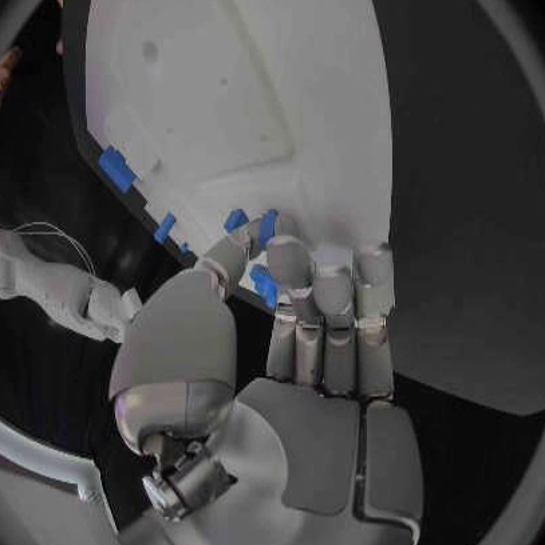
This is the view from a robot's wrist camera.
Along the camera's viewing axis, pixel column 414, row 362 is 22 cm out.
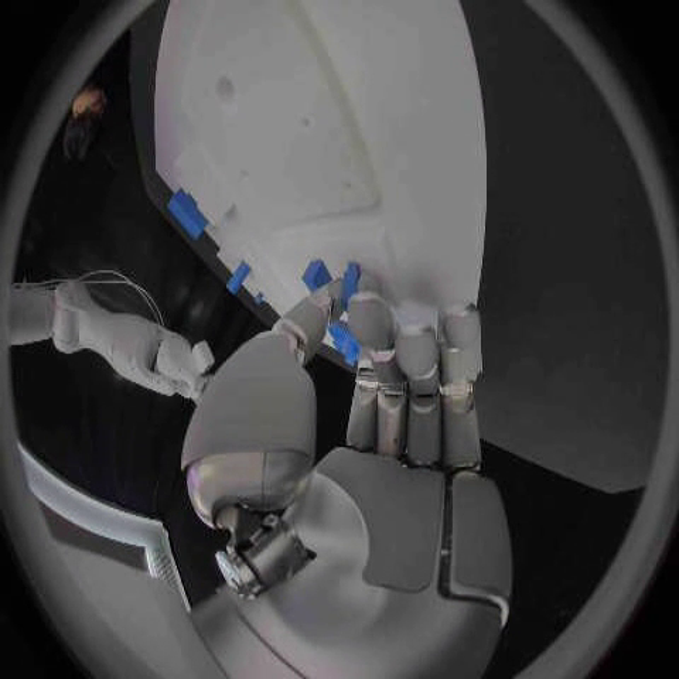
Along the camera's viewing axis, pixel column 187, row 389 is 31 cm out.
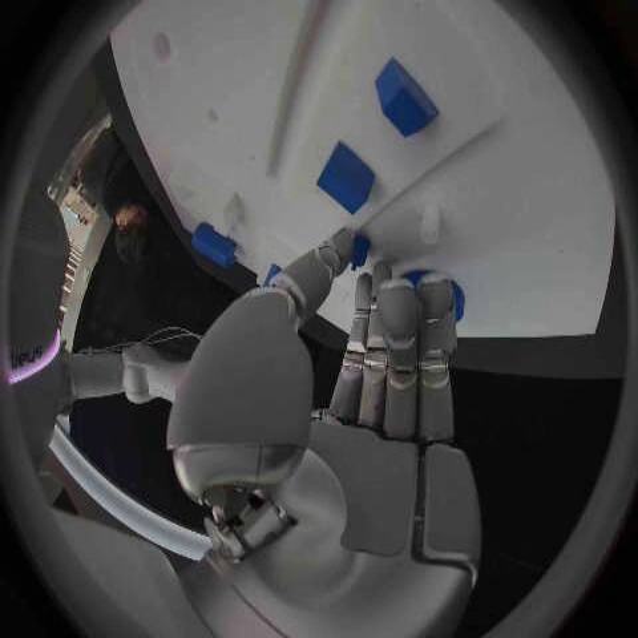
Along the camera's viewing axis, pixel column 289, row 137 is 8 cm out.
